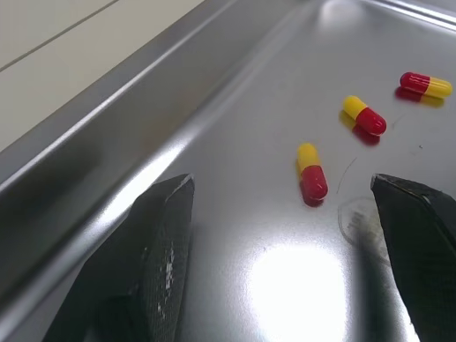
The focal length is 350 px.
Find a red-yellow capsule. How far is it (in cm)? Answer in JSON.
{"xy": [424, 85], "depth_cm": 14.2}
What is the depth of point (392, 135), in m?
0.132
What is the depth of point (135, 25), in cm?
16.8
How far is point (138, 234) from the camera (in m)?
0.067
